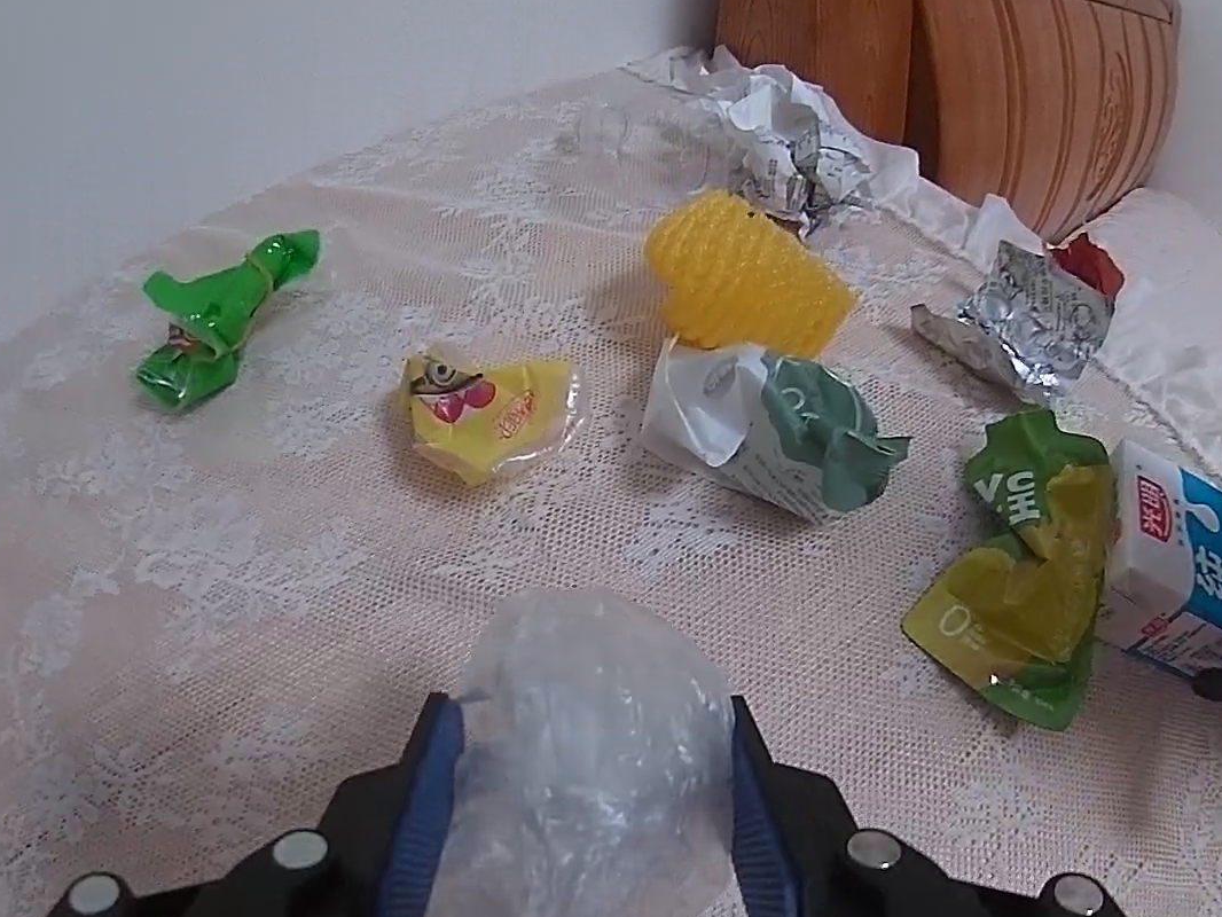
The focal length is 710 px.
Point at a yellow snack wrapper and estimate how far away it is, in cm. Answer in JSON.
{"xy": [487, 408], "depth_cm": 22.5}
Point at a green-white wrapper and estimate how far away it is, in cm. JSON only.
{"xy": [780, 437], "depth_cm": 20.9}
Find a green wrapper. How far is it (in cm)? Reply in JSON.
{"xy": [224, 316], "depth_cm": 24.6}
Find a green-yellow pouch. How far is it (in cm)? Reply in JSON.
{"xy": [1032, 563], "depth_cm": 19.3}
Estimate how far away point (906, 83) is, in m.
0.441
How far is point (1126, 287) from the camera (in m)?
0.290
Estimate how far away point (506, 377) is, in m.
0.227
